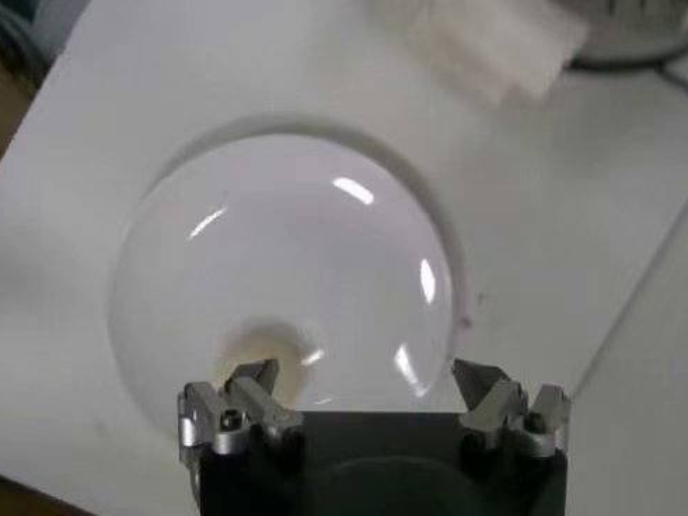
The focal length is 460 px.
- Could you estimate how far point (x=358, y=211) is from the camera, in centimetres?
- roughly 42.5 cm
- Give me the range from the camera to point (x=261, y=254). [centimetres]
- roughly 42.1 cm
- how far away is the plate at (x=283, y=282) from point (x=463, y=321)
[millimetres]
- roughly 184 mm
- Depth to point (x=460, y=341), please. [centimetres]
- roughly 46.3 cm
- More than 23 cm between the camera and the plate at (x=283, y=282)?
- yes
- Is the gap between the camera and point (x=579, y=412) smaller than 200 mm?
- no
